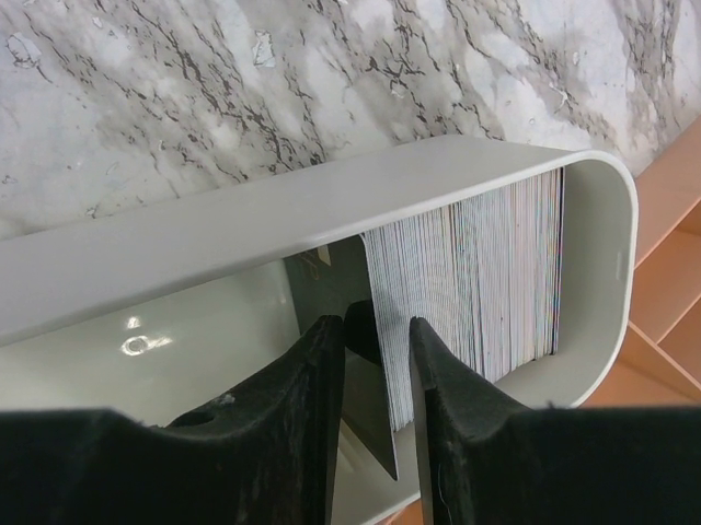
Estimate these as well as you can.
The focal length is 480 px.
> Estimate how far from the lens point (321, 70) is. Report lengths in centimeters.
17.8
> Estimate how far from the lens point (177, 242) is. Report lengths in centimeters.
12.2
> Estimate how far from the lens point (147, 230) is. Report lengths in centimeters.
13.9
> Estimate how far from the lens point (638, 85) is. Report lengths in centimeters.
25.1
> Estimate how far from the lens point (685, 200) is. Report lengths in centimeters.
24.3
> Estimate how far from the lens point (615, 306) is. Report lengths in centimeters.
18.0
